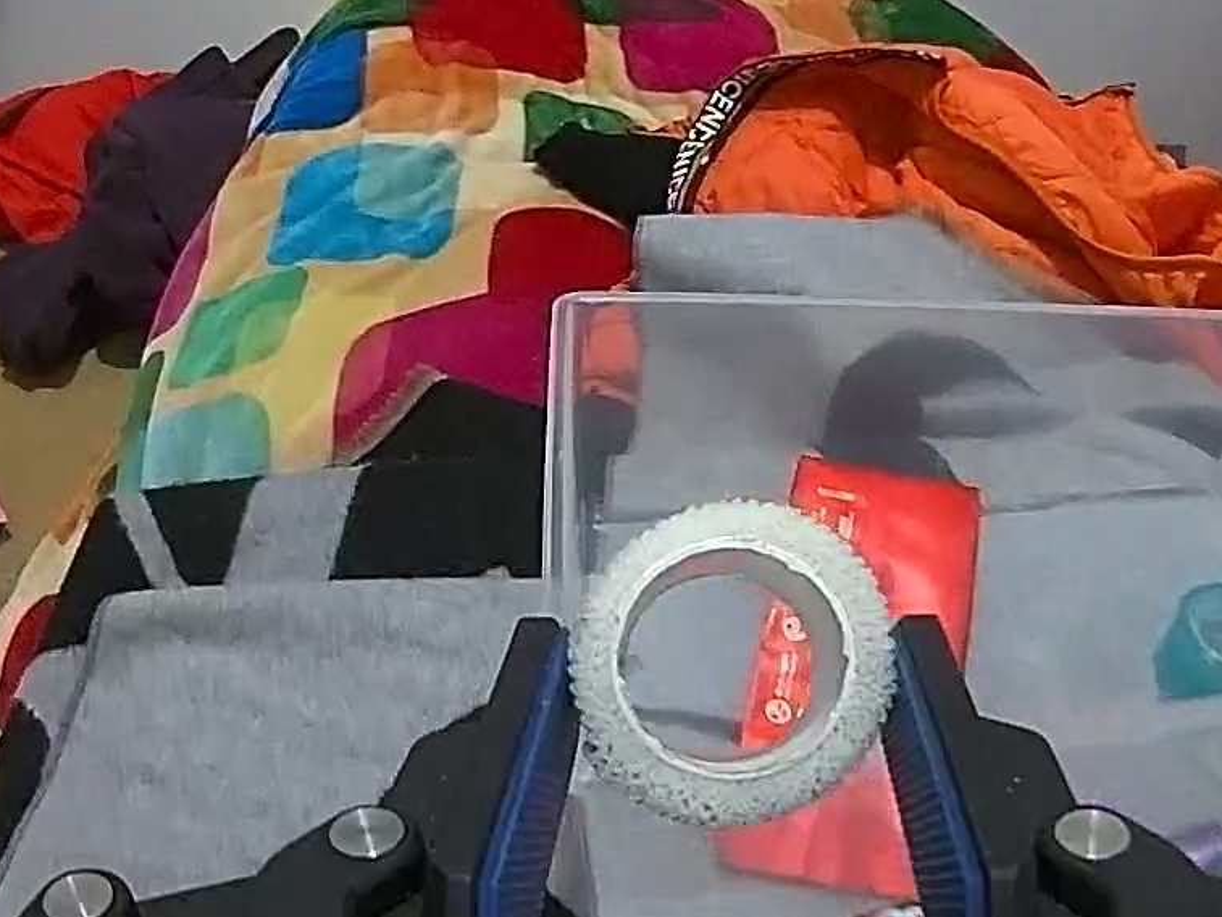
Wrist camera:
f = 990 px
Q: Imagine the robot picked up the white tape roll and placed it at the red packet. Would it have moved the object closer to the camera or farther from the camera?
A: farther
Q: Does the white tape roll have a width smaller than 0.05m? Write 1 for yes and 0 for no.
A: 1
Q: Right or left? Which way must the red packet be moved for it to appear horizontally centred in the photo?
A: left
